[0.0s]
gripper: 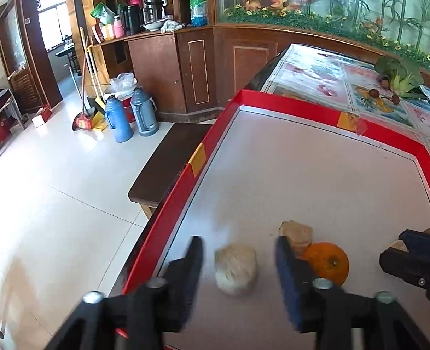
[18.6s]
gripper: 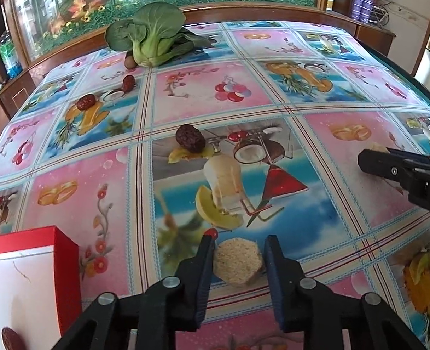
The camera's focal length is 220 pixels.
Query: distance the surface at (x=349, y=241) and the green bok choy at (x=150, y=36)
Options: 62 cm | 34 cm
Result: 34 cm
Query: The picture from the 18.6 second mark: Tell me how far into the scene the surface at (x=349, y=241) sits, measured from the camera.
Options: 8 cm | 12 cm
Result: 12 cm
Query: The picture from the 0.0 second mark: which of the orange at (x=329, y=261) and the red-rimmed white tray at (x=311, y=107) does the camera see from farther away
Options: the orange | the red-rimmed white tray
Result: the red-rimmed white tray
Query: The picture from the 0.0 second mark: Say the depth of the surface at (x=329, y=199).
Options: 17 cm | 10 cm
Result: 17 cm
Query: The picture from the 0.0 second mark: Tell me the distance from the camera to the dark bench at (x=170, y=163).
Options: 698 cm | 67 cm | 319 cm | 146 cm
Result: 67 cm
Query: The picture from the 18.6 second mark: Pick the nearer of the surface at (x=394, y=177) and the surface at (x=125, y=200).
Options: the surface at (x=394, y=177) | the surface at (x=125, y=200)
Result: the surface at (x=394, y=177)
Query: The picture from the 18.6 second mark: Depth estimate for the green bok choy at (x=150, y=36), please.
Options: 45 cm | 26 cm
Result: 26 cm
